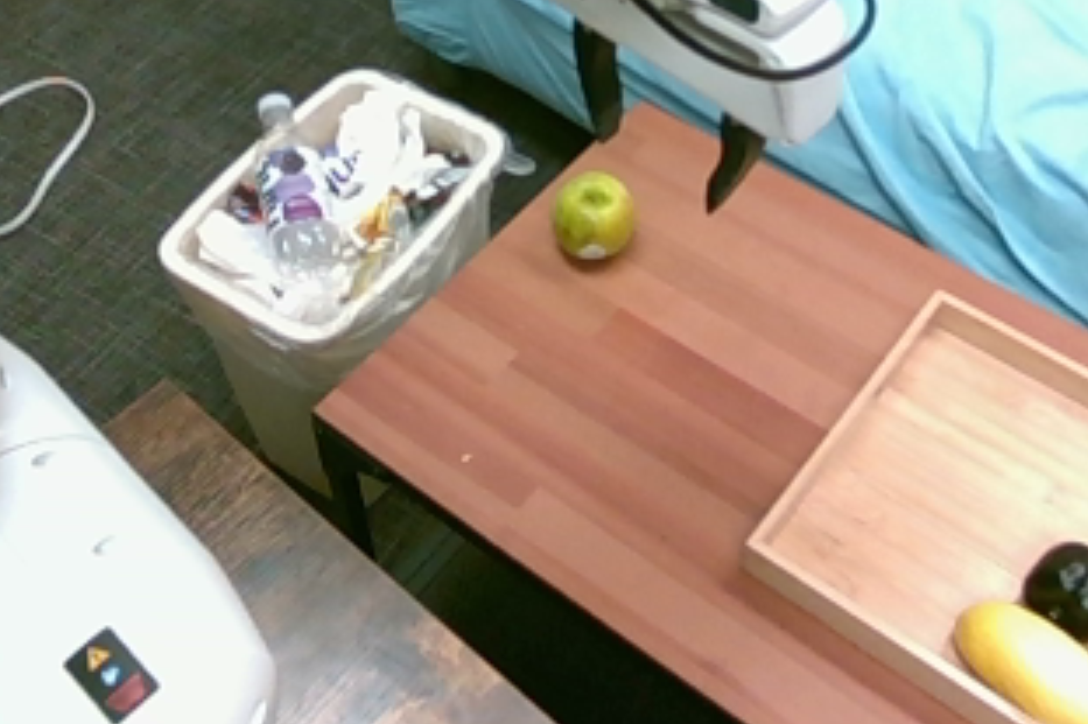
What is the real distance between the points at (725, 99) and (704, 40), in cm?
4.2
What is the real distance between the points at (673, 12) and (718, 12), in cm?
4.9
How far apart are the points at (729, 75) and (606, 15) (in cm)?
8.9
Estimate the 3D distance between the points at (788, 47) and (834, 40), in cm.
3.4
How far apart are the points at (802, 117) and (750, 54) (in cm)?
4.2
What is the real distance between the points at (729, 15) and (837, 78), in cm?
7.2
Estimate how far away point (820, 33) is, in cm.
68.1
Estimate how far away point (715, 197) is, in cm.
80.6
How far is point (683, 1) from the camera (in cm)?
72.3
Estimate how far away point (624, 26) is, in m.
0.768
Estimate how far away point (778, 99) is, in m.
0.703
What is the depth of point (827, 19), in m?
0.684
